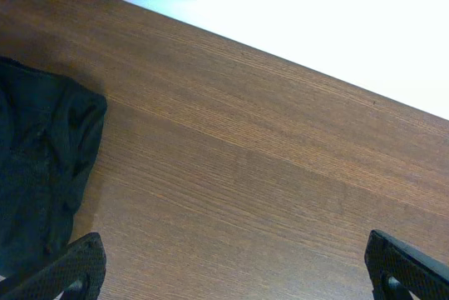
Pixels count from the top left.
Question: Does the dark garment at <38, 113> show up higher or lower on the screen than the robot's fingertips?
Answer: In the shot, the dark garment at <38, 113> appears higher than the robot's fingertips.

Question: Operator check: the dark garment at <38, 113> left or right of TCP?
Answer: From the hand's current position, the dark garment at <38, 113> is to the left.

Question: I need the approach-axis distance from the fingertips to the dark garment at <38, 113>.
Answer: Looking down the gripper's axis, the fingertips are behind the dark garment at <38, 113> by 208mm.

